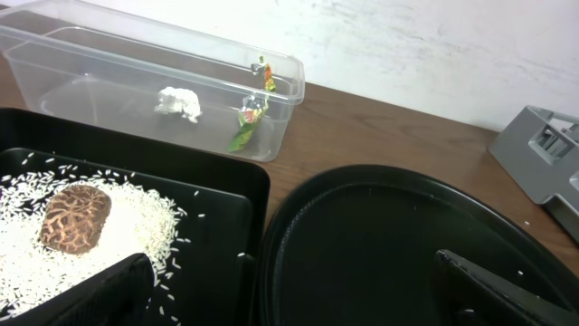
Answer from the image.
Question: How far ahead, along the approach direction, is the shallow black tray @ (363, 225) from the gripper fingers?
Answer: 19.4 cm

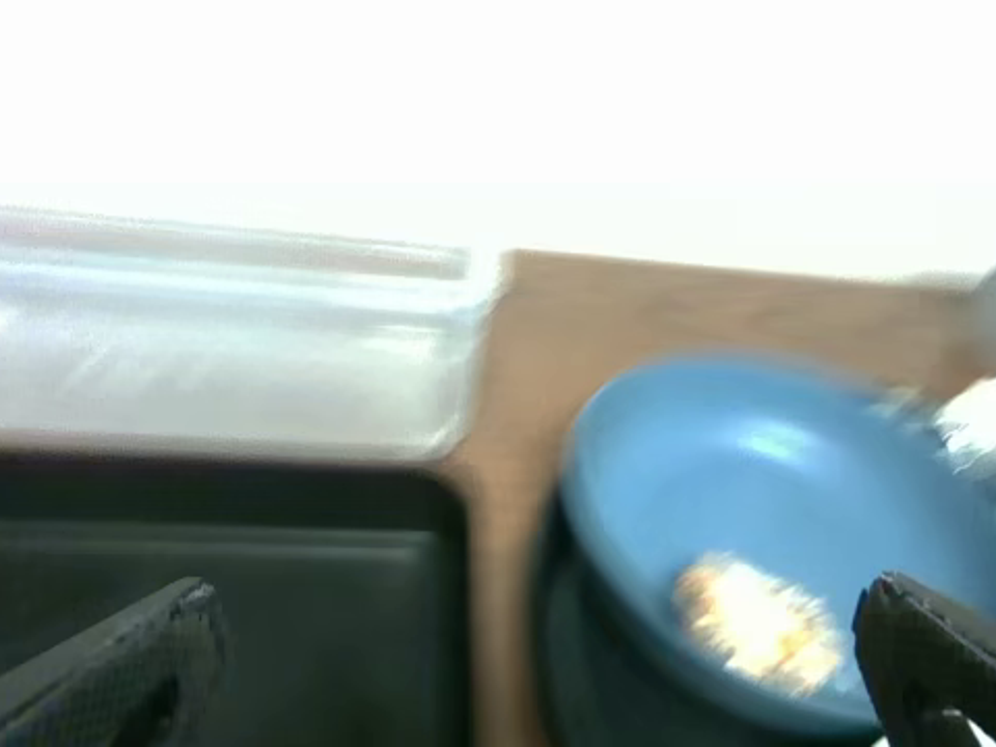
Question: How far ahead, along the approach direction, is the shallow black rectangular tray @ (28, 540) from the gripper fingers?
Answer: 13.9 cm

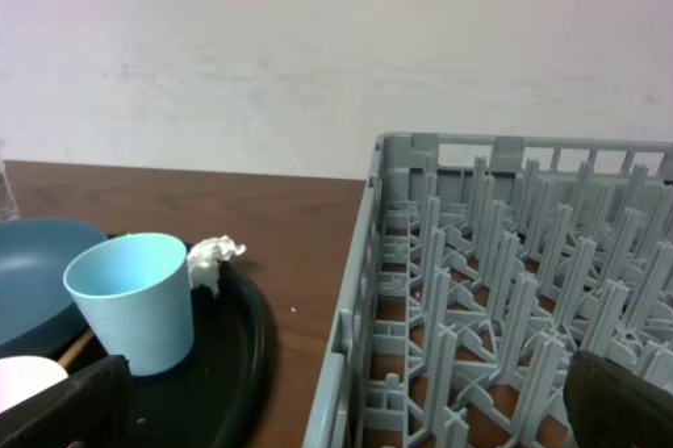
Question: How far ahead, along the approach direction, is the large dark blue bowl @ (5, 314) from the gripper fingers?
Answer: 22.8 cm

